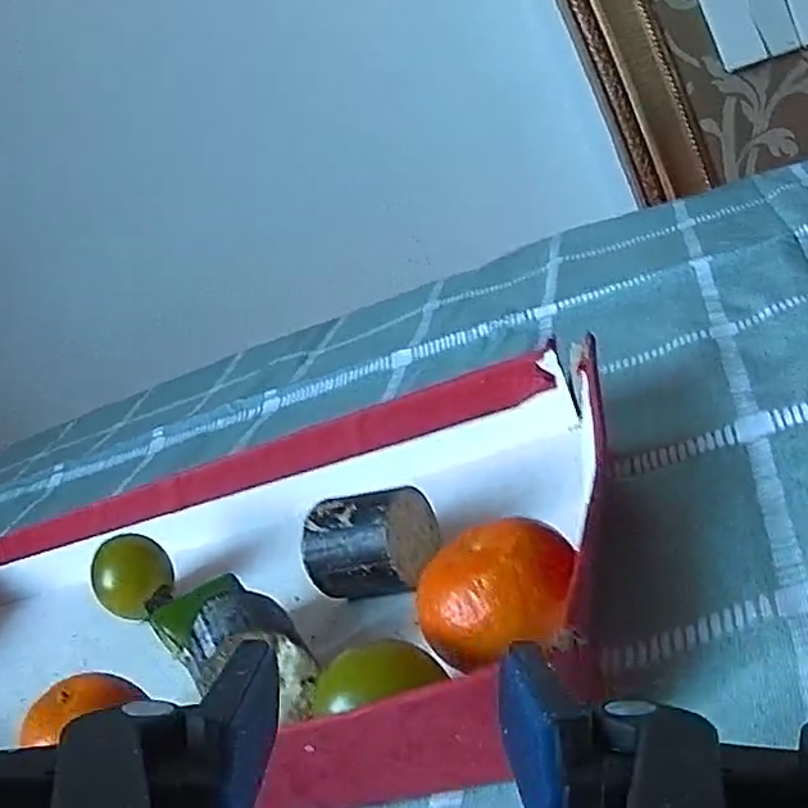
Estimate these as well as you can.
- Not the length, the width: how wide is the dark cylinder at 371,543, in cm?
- approx. 5 cm
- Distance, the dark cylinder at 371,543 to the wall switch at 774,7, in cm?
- approx. 77 cm
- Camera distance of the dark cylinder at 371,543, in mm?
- approx. 298 mm
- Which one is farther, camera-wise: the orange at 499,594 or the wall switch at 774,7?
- the wall switch
